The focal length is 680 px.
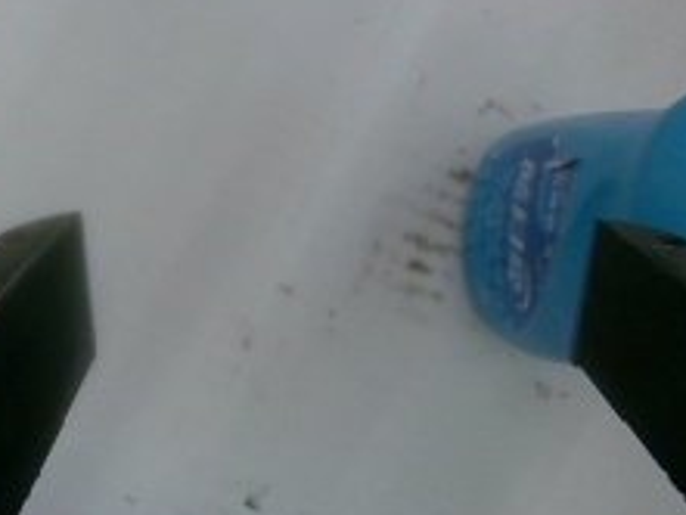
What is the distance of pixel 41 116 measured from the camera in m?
0.29

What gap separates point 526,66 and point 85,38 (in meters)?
0.20

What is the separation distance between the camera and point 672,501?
12.89 inches

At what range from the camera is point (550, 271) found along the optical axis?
0.21m

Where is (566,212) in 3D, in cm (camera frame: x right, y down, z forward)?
(6.1, -1.3, 19.6)

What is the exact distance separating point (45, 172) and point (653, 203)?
250 millimetres

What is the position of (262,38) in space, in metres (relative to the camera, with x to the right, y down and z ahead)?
(-0.037, -0.098, 0.297)

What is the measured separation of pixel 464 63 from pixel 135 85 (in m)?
0.15

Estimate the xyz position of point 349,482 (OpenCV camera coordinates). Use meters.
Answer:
(0.002, 0.104, 0.318)

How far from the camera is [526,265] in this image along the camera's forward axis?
0.23 metres

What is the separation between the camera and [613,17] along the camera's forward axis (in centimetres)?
30.6

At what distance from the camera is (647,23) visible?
30.7 cm

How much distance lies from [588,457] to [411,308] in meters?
0.11

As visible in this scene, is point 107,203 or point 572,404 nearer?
point 107,203

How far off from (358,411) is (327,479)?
3.5 cm

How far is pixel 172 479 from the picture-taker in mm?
313

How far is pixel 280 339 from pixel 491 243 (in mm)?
107

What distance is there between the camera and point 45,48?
0.955 feet

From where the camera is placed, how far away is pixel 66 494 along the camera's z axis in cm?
31.0
